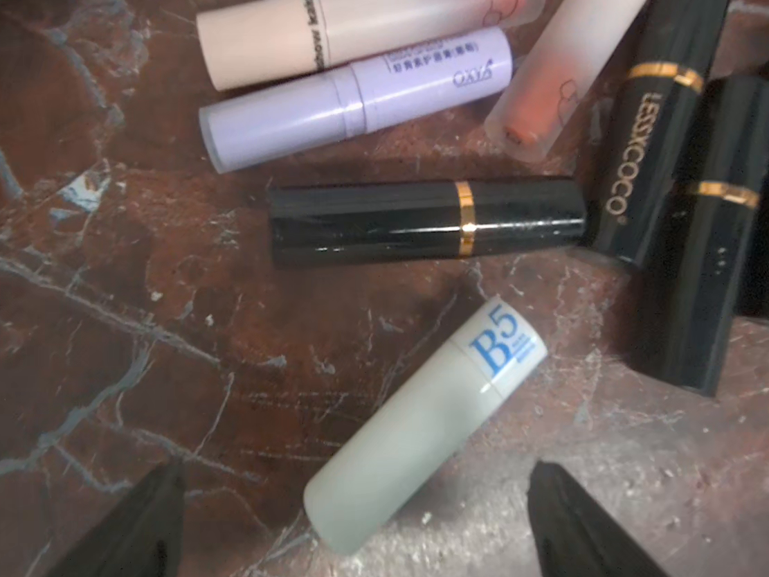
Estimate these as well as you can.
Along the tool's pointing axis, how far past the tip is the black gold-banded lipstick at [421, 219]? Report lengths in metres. 0.040
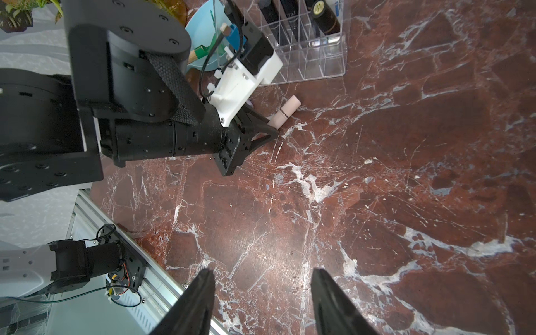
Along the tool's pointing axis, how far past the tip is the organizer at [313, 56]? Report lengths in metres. 0.270
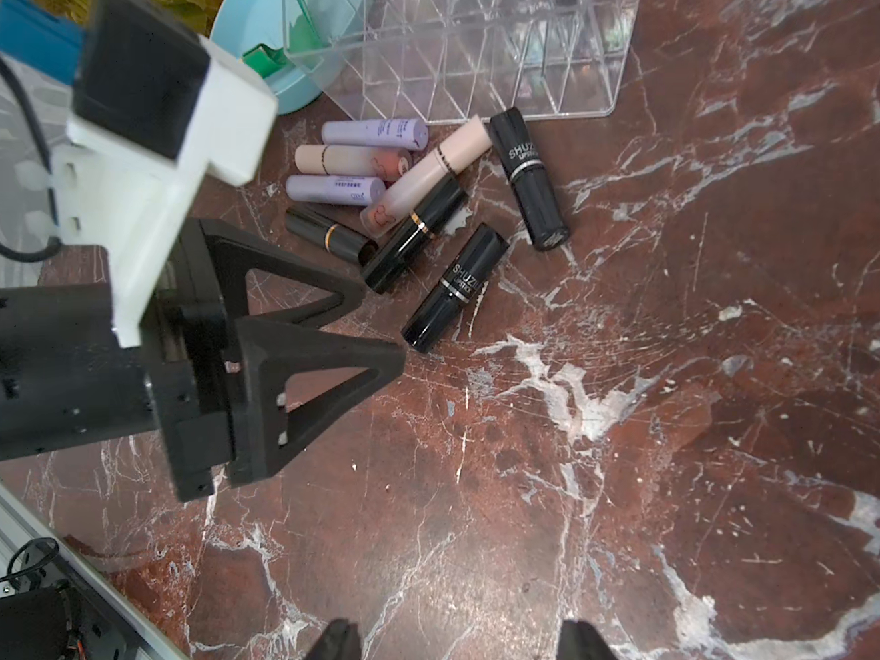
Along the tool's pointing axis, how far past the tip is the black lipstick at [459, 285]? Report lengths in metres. 0.183
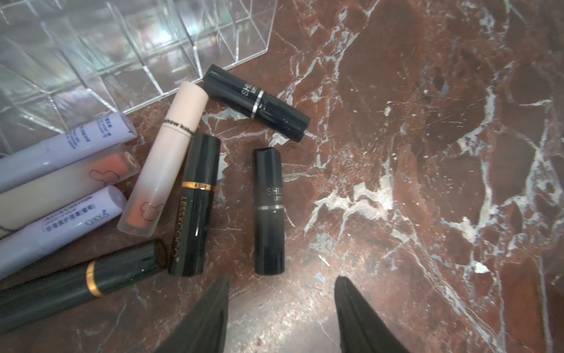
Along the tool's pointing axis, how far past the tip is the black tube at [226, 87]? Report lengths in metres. 0.079
